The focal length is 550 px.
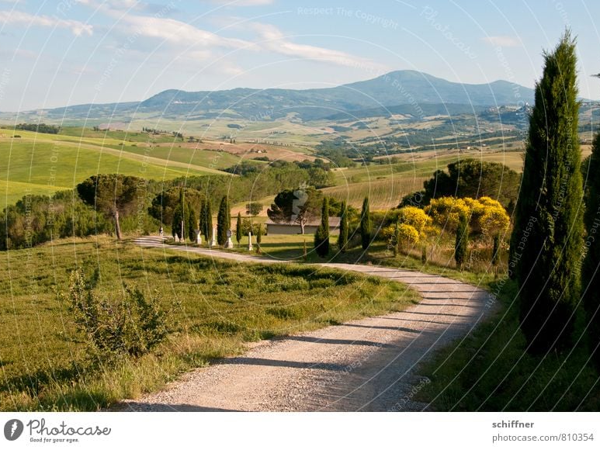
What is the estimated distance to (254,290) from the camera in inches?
932

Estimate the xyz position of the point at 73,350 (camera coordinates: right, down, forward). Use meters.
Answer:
(-6.02, 3.33, 14.71)

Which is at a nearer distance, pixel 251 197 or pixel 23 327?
pixel 23 327

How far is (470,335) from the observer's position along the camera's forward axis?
1278 cm

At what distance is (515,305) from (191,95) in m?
41.0

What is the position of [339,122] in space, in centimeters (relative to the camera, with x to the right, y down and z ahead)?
(314, -811, 4401)

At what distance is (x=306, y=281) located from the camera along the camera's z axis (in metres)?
23.9

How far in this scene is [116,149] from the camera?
177 feet

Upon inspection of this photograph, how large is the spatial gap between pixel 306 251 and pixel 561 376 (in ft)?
87.4

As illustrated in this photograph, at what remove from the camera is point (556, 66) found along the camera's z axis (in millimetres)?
9095

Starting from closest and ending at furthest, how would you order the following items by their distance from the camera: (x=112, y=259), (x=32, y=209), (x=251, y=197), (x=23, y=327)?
(x=23, y=327) → (x=112, y=259) → (x=32, y=209) → (x=251, y=197)

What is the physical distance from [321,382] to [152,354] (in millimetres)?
3435

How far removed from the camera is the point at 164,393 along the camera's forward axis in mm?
8152

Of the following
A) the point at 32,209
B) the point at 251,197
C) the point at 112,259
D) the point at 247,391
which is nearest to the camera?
the point at 247,391

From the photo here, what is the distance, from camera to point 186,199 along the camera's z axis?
145 ft

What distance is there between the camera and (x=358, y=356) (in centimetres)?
1075

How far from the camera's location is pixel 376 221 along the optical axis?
35.9 m

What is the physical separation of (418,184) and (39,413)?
45.9m

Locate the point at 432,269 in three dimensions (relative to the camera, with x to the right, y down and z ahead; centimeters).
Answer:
(633, 213, 2642)

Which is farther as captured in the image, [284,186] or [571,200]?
[284,186]

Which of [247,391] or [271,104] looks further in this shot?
[271,104]

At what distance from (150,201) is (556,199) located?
136ft

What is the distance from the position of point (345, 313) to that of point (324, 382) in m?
6.44
